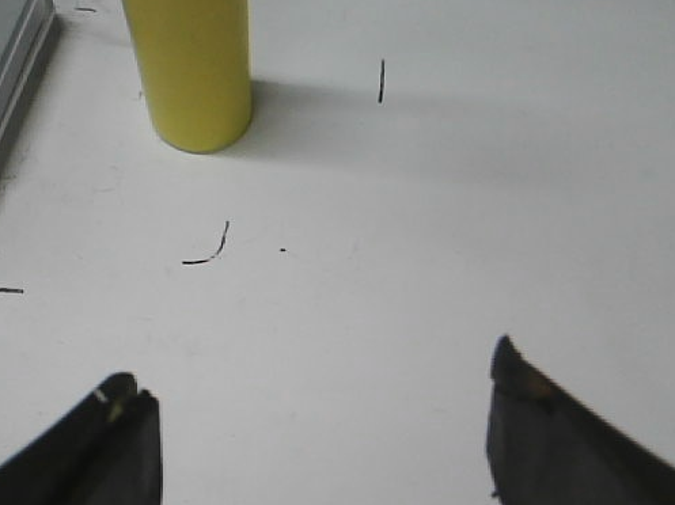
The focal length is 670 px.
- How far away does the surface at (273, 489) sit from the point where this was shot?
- The camera is 0.322 m from the surface at (273, 489).
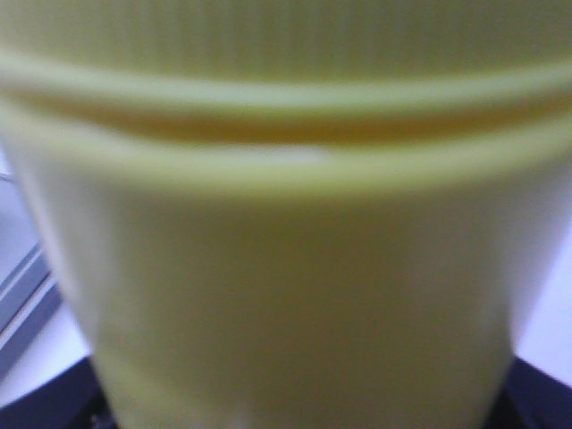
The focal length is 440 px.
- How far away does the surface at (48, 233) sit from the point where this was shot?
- The camera is 0.179 m from the surface at (48, 233).
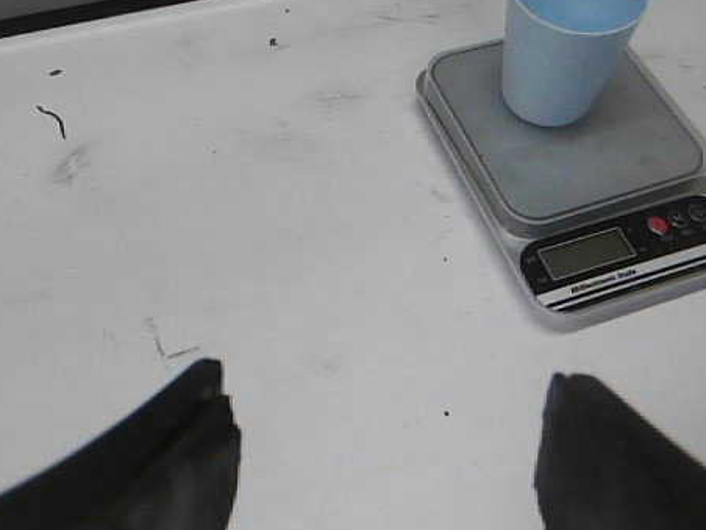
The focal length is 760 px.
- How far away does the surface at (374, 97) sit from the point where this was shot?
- The camera is 0.524 m from the surface at (374, 97).
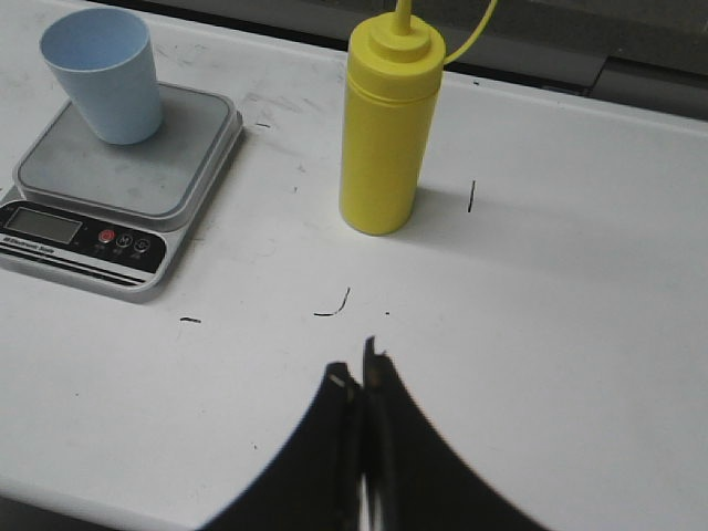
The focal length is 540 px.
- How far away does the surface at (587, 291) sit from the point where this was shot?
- The camera is 0.445 m from the surface at (587, 291).
